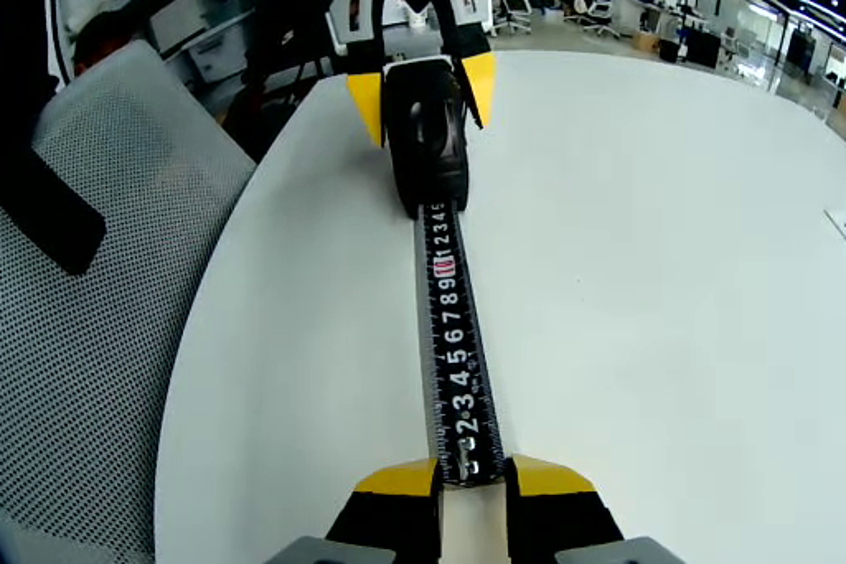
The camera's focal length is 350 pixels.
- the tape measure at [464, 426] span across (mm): 25
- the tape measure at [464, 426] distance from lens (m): 0.12
